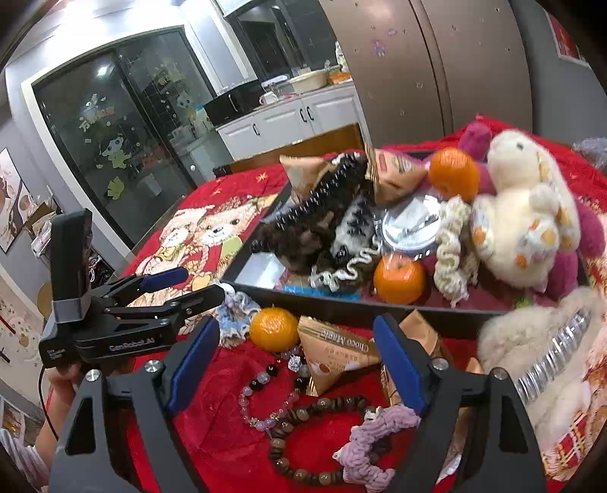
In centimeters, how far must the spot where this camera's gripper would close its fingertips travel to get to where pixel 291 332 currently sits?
3.9

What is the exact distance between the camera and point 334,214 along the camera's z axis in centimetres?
18.7

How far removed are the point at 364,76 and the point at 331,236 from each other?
1.051m

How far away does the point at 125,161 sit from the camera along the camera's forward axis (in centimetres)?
126.2

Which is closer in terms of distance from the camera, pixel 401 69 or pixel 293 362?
pixel 293 362

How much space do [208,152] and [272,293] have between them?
217.0 centimetres

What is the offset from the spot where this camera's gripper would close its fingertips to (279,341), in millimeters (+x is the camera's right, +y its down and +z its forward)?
(-14, 26, 29)

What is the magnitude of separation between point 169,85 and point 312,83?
1270 mm

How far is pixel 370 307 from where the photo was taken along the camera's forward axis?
0.446 feet

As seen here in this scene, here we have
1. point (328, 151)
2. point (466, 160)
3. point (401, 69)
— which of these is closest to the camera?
point (466, 160)

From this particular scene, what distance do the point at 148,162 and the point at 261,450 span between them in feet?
6.340

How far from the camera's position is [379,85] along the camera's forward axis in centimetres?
81.4

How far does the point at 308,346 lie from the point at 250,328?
5.7 centimetres

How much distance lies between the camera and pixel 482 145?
0.468ft

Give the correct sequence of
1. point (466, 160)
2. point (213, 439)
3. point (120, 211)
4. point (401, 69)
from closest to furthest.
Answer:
point (466, 160)
point (213, 439)
point (401, 69)
point (120, 211)

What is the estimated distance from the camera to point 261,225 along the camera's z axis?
250mm

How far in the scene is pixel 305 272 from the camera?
0.216m

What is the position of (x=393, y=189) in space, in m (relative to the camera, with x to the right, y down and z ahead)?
(0.069, -0.046, 0.153)

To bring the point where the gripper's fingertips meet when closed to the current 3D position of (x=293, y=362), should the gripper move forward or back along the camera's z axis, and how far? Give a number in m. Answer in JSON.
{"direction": "forward", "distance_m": 0.033}

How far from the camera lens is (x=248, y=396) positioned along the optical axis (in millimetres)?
156

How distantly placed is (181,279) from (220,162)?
2.130 meters

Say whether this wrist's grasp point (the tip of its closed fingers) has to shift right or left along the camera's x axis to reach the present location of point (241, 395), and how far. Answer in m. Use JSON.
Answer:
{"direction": "left", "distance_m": 0.045}

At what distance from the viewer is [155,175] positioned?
1.516 m

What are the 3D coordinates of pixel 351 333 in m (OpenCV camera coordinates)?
(0.033, 0.050, 0.137)

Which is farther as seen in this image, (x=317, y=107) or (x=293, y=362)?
(x=317, y=107)

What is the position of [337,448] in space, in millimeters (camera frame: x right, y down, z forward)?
(25, 123, 107)
